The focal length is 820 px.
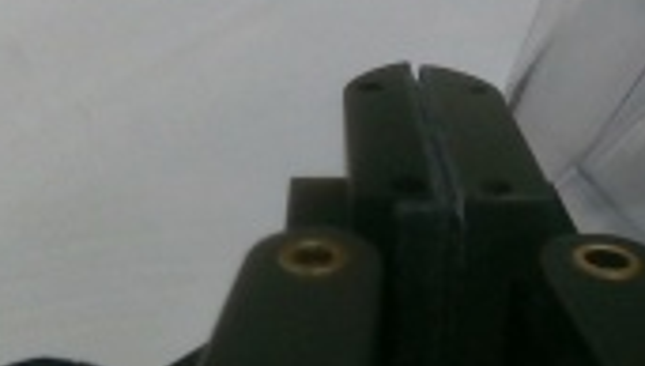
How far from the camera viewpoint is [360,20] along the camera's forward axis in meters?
0.178

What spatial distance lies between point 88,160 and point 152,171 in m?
0.013

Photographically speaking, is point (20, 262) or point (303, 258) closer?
point (303, 258)

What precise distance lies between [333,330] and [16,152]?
0.365 feet

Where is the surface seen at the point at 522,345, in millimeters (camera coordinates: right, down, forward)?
(21, 17, 84)

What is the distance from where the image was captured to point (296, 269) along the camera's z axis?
0.259 feet

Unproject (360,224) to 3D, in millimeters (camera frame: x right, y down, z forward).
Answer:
(4, 5, 89)

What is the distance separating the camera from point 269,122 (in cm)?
16.6

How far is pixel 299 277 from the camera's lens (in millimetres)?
77

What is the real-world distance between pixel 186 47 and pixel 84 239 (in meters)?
0.047

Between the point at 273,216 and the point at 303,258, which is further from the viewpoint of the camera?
the point at 273,216

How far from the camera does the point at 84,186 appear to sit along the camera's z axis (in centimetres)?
15.8

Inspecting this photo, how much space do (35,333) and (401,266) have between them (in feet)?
0.275

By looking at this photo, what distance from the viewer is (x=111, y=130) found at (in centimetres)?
16.4

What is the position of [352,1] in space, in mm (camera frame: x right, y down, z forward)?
(7, -40, 181)

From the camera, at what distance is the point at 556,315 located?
7.4 centimetres

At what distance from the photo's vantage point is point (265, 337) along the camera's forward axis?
6.9 centimetres

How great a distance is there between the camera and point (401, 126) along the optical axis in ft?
0.337

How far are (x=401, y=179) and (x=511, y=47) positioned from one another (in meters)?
0.094
